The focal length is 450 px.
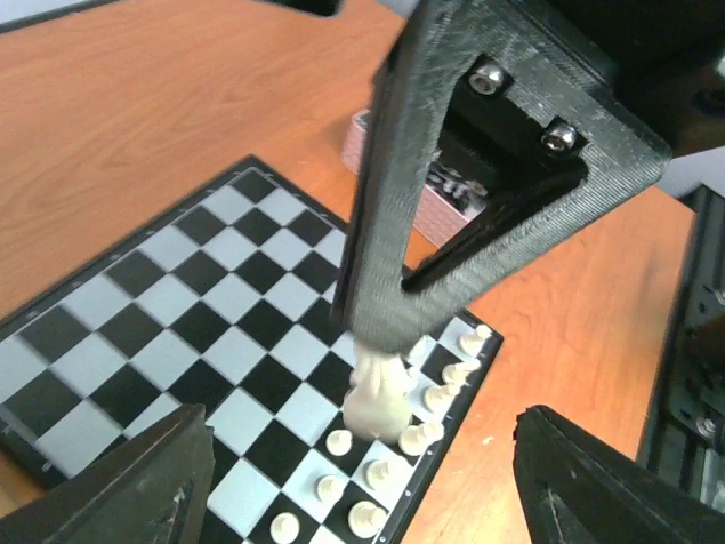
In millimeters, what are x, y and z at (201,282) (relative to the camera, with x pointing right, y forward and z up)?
(-120, 331, -8)

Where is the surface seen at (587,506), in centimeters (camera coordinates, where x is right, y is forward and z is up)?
(3.7, 7.2, -3.8)

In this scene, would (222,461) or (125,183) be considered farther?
(125,183)

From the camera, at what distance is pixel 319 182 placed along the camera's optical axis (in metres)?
0.44

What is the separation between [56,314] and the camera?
0.29 metres

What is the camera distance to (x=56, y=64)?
431 millimetres

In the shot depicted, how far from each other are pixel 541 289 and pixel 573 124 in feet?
1.23

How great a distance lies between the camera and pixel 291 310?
33.9 cm

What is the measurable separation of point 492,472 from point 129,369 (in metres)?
0.27

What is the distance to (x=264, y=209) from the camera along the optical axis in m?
0.38

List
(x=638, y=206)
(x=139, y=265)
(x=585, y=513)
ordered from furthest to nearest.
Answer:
(x=638, y=206) > (x=139, y=265) > (x=585, y=513)

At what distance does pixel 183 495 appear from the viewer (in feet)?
0.28

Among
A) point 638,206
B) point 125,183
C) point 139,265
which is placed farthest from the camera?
point 638,206

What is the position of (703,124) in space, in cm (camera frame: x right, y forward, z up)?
(6.9, 9.0, 3.0)

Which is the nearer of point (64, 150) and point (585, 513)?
point (585, 513)

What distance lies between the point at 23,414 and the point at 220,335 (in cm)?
12.0

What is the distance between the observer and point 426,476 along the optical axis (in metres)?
0.30

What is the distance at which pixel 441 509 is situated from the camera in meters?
0.30

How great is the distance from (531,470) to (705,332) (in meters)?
0.45

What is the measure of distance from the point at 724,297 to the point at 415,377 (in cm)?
40.6

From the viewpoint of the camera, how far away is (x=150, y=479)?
0.241 ft

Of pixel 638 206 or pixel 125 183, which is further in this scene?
pixel 638 206

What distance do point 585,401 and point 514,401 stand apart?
0.07 meters
